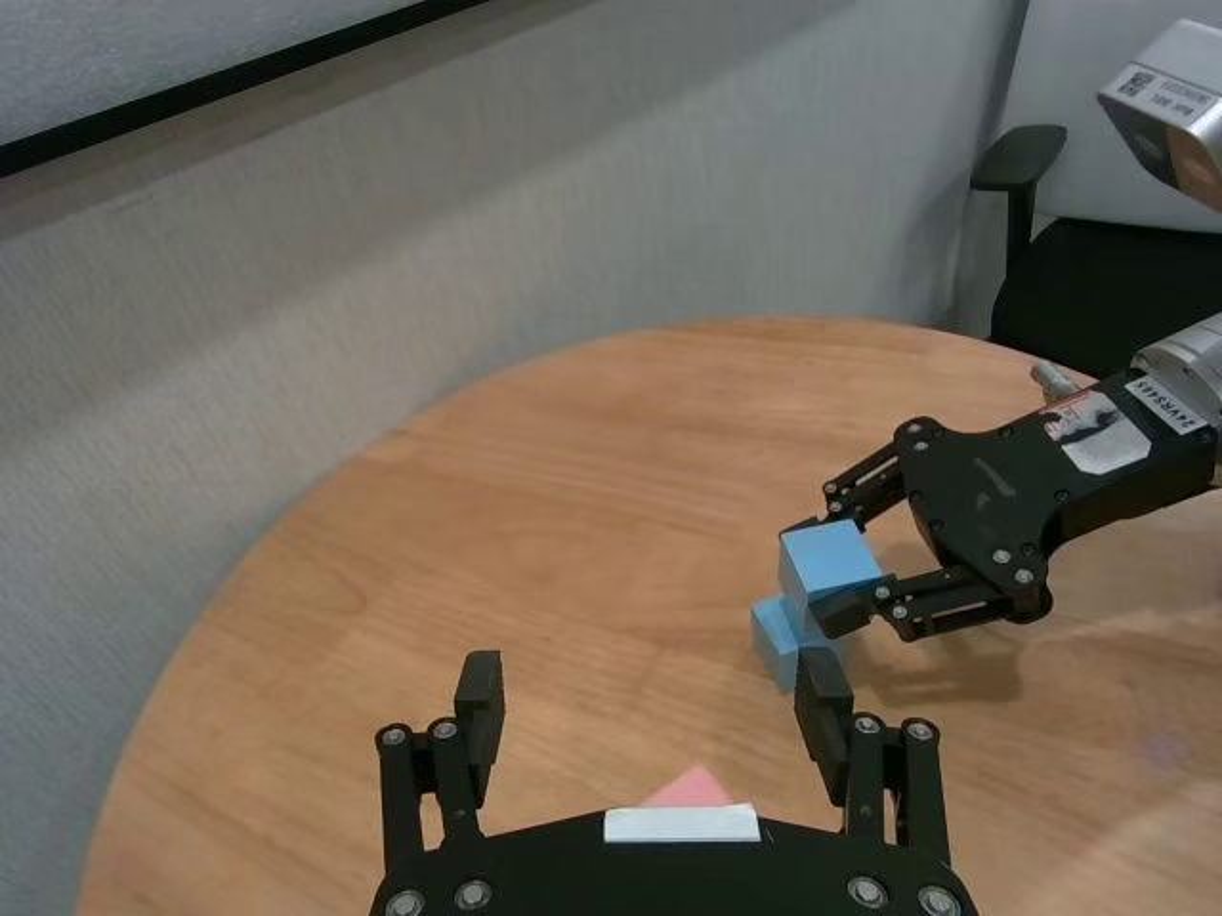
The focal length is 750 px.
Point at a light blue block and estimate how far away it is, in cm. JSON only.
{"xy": [825, 558], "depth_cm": 29.0}
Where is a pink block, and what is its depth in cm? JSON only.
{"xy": [697, 791], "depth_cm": 27.6}
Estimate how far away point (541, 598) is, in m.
0.401
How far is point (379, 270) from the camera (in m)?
0.501
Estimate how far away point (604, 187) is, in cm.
63.1
